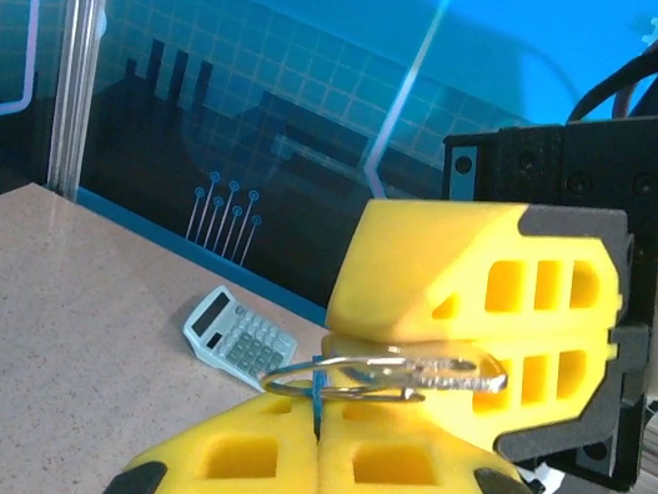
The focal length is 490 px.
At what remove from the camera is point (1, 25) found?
24.42 inches

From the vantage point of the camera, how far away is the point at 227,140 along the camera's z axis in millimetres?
766

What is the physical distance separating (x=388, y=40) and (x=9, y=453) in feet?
2.097

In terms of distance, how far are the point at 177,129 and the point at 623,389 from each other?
770mm

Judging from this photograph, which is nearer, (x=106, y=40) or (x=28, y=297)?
(x=28, y=297)

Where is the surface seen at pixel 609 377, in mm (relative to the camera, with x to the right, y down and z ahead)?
(63, 29, 110)

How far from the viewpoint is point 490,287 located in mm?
96

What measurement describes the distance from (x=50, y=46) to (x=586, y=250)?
0.832 metres

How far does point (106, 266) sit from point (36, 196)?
0.671 feet

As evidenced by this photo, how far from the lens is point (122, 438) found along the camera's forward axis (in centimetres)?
50.3

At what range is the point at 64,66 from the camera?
2.442 ft

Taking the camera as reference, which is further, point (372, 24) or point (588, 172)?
point (372, 24)

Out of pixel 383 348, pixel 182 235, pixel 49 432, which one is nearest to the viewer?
pixel 383 348

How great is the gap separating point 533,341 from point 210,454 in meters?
0.063

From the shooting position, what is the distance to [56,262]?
2.223 feet

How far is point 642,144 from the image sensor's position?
0.122 meters

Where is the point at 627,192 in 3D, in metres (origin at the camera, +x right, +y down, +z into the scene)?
(0.075, -0.014, 0.124)

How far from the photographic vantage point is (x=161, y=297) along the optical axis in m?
0.701

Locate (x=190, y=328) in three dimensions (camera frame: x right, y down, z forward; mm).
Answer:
(-177, 104, 617)

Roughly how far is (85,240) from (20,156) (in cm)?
18.2

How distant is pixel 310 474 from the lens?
0.062 metres

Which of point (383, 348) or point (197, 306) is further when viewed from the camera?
point (197, 306)

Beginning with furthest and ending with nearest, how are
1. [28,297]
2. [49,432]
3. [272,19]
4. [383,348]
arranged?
[272,19], [28,297], [49,432], [383,348]
